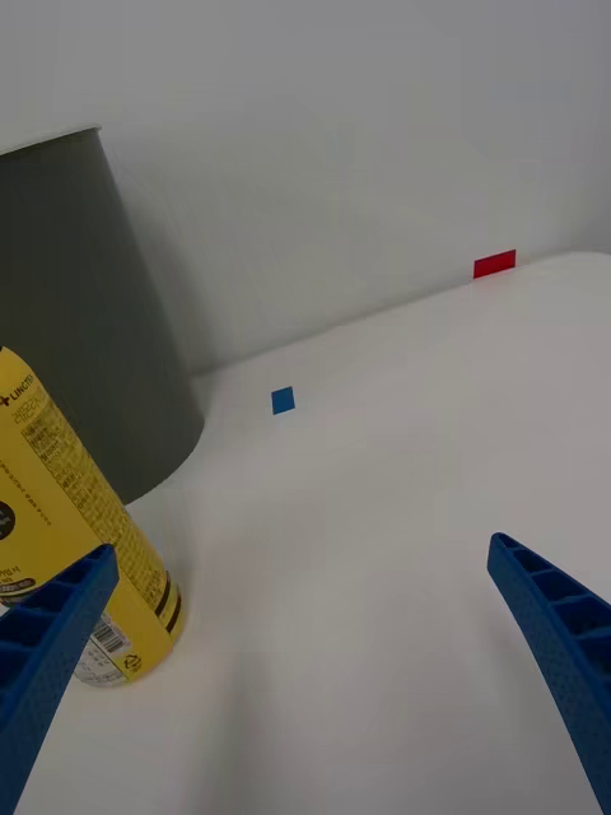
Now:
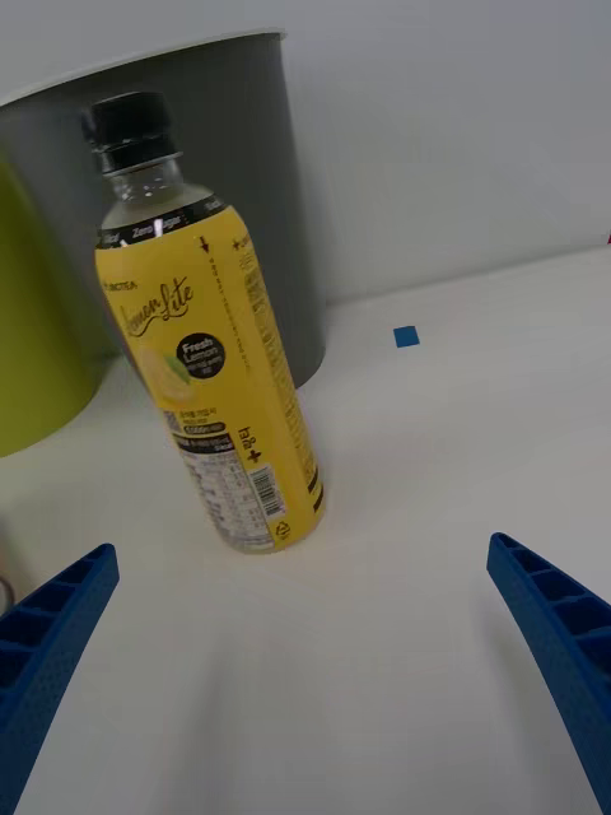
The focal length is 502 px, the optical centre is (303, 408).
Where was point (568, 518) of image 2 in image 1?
[417, 608]
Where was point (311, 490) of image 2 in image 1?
[160, 613]
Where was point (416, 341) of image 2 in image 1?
[292, 406]
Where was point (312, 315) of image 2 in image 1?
[179, 394]
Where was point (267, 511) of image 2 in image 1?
[109, 649]
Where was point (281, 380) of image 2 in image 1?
[97, 516]
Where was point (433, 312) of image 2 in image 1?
[310, 369]
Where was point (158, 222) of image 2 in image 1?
out of view
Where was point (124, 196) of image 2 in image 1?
out of view
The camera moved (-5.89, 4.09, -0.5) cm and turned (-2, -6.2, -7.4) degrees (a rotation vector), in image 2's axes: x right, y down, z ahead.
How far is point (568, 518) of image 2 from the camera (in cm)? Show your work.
Match in image 1: (417, 608)
Lens distortion: small
Without the rotation = (417, 608) rotated by (2, 6.2, 7.4) degrees = (447, 610)
Parallax in x = 447 − 568 = -121 px
Pixels from centre = 447 − 303 = 144 px
Depth = (focal length × move right − pixels from centre × move ahead) ÷ parallax = (502 × (-5.89) − 144 × (-0.5)) ÷ (-121) = (-2956.78 − (-72)) ÷ (-121) = -2884.78 ÷ (-121) = 23.8 cm
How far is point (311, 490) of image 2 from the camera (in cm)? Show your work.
Match in image 1: (160, 613)
Lens distortion: small
Without the rotation = (160, 613) rotated by (2, 6.2, 7.4) degrees = (196, 572)
Parallax in x = 196 − 311 = -115 px
Pixels from centre = 196 − 303 = -107 px
Depth = (focal length × move right − pixels from centre × move ahead) ÷ parallax = (502 × (-5.89) − (-107) × (-0.5)) ÷ (-115) = (-2956.78 − 53.5) ÷ (-115) = -3010.28 ÷ (-115) = 26.2 cm
